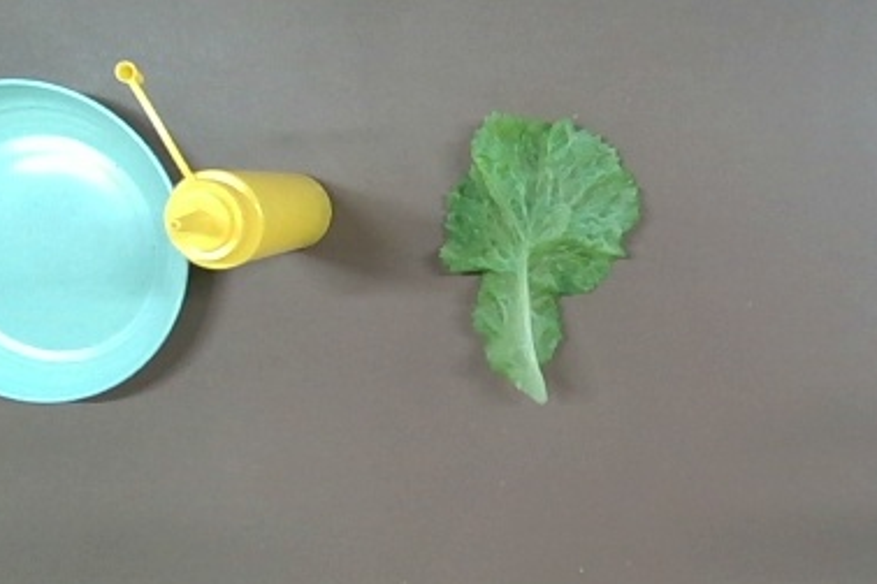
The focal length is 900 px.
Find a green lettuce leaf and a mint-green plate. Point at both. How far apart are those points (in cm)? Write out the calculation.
Green lettuce leaf: at (539, 230), depth ≈ 55.0 cm
Mint-green plate: at (22, 244), depth ≈ 57.0 cm
Gap in the image plane ≈ 33.1 cm
Depth gap = 57.0 − 55.0 = 2.0 cm
Straight-line distance = √(gap in the image plane² + depth gap²) = √(33.1² + 2.0²) = 33.2 cm
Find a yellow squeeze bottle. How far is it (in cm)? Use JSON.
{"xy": [251, 214], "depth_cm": 42.9}
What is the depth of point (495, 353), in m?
0.564
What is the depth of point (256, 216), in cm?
43.2
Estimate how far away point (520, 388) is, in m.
0.558
